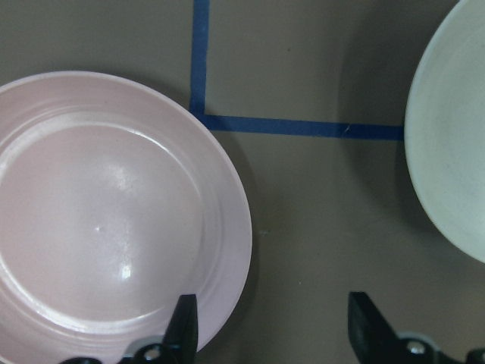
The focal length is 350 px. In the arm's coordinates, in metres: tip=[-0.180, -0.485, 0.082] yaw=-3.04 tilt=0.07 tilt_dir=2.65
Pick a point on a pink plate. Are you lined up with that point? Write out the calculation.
Pink plate: pixel (125, 211)
Spot straight below the gripper: (255, 245)
Error right in the picture ≈ -0.088 m
Error up in the picture ≈ 0.029 m
Picture right, in the arm's axes = (cos(yaw), sin(yaw)) = (cos(-3.04), sin(-3.04)) = (-0.995, -0.101)
Picture up, in the arm's axes = (-sin(yaw), cos(yaw)) = (0.101, -0.995)
Move = error right × picture right + error up × picture up = -0.088 × (-0.995, -0.101) + 0.029 × (0.101, -0.995) = (0.090, -0.020) m
Target = tip + move = (-0.180, -0.485) + (0.090, -0.020) = (-0.090, -0.505) m
Length of the move = √(0.090² + (-0.020)²) = 0.092 m
Lined up (within 0.02 m)? 0.092 ≥ 0.02, so no
